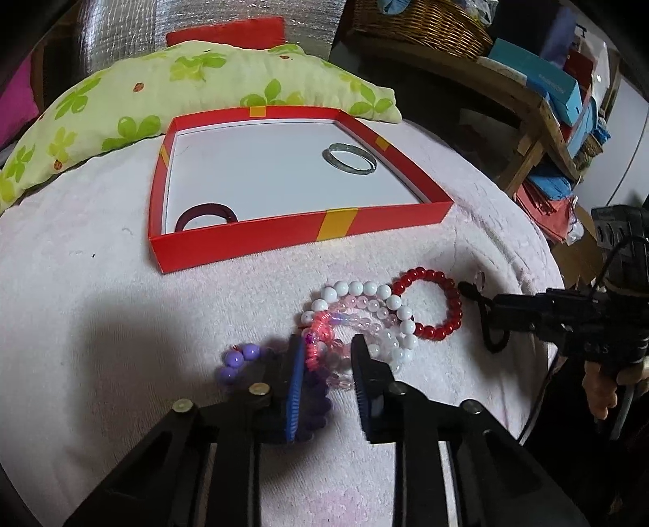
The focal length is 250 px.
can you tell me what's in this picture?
a black gripper is reaching over a white-covered surface with a pile of beaded bracelets, a shallow tray holding two rings or bangles, and a green leafy-patterned pillow behind it.

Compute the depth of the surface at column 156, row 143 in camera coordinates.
roughly 25.6 centimetres

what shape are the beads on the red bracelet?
they're round, like little balls.

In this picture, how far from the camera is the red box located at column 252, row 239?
roughly 15.6 centimetres

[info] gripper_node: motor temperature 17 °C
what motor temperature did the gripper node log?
it logged 17 °c.

